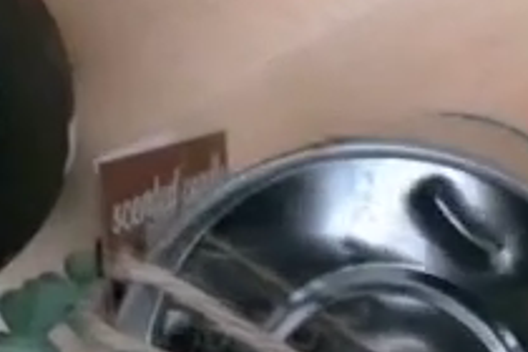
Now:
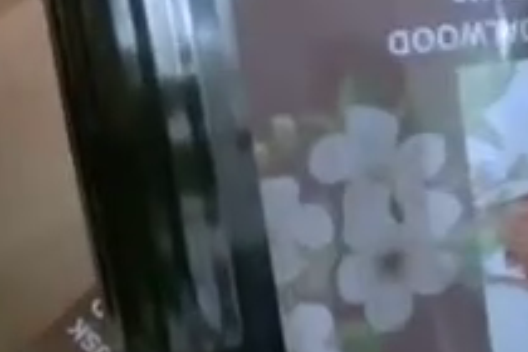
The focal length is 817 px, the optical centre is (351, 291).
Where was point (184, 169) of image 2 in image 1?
moved
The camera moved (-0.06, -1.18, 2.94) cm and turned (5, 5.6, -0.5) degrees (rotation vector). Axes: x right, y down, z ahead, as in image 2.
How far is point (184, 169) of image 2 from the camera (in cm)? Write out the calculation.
Same point in image 1: it moved, so can't triangulate
Depth: about 8.4 cm
